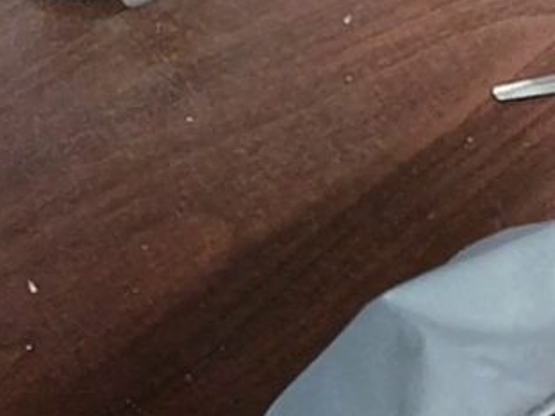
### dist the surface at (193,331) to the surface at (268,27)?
roughly 12.3 centimeters

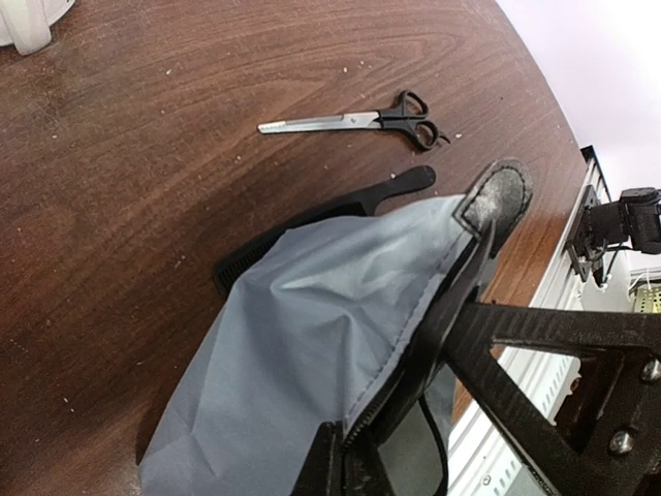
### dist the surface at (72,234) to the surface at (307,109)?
roughly 16.0 centimeters

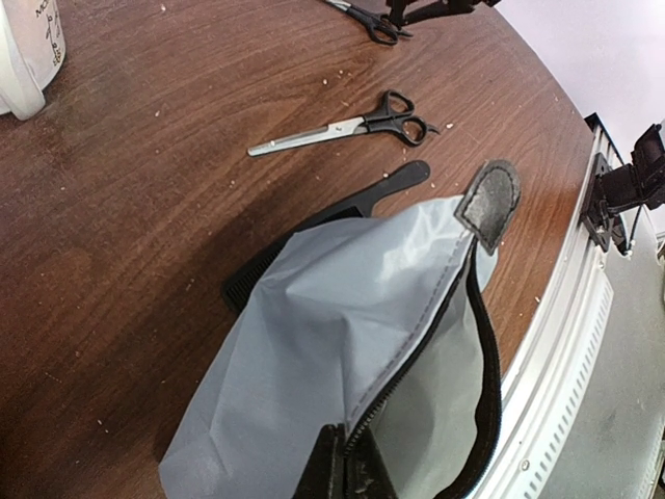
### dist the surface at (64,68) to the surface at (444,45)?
roughly 37.5 centimeters

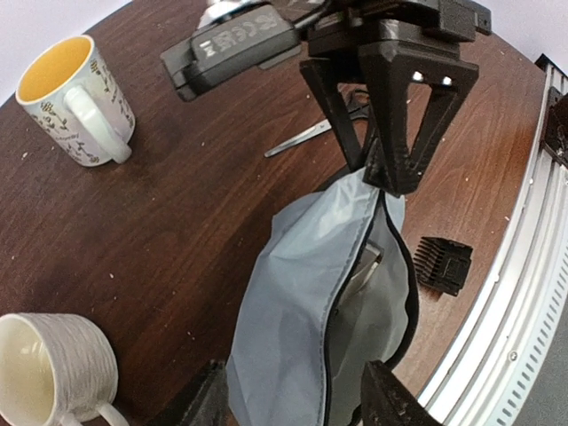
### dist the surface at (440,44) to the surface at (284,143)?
roughly 20.7 centimeters

